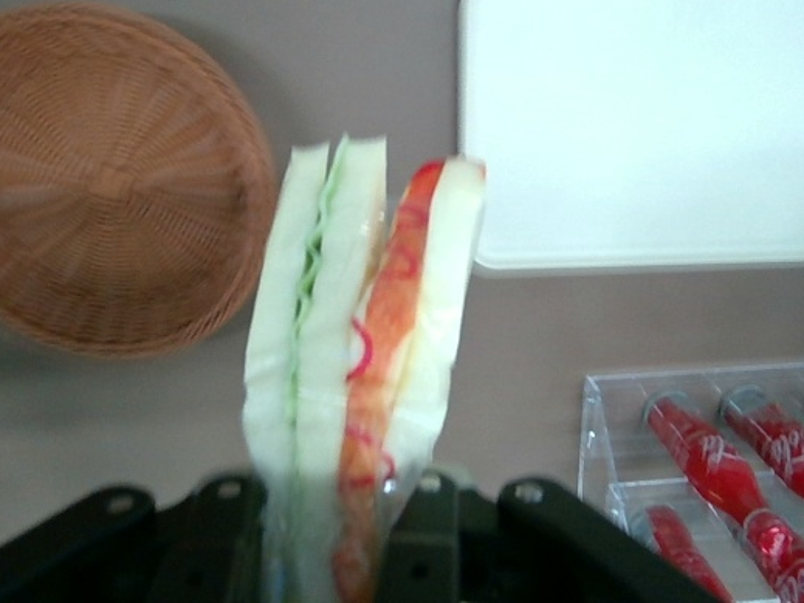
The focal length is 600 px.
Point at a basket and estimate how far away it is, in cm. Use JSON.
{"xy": [92, 177], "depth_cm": 52.0}
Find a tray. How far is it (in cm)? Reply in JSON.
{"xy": [676, 115], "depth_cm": 53.7}
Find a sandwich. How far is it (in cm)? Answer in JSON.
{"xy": [358, 323], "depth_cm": 13.3}
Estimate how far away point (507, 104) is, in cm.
52.7
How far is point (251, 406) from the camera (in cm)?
13.3
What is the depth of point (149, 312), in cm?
53.8
